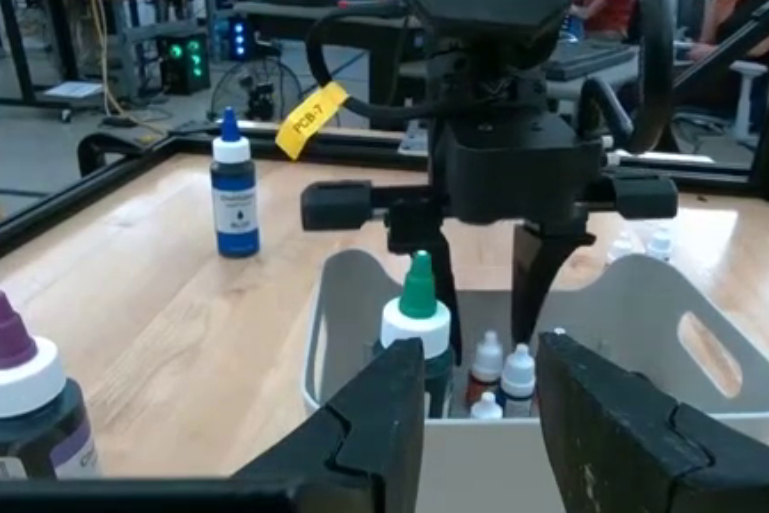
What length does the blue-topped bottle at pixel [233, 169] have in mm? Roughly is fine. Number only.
114
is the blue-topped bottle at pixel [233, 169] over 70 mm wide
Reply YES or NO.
NO
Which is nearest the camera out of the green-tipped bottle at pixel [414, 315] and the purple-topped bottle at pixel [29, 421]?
purple-topped bottle
